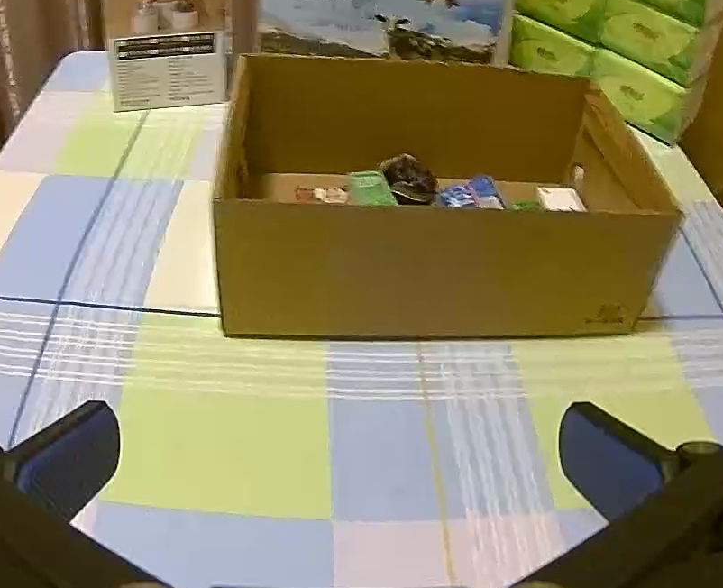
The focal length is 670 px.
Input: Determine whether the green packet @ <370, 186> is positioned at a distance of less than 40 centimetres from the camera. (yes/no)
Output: No.
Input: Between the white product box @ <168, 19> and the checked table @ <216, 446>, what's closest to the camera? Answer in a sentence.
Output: Of the two, the white product box @ <168, 19> and the checked table @ <216, 446>, the one nearest the camera is the checked table.
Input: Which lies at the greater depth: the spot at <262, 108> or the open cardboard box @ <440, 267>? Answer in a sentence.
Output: Given the spot at <262, 108> and the open cardboard box @ <440, 267>, the farther one from the lens is the spot at <262, 108>.
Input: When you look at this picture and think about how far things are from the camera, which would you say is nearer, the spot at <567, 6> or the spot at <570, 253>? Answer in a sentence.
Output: In the depth comparison of the spot at <567, 6> and the spot at <570, 253>, the closer one is the spot at <570, 253>.
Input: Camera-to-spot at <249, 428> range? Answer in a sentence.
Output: From the viewpoint of this photo, the spot at <249, 428> is 44.5 centimetres away.
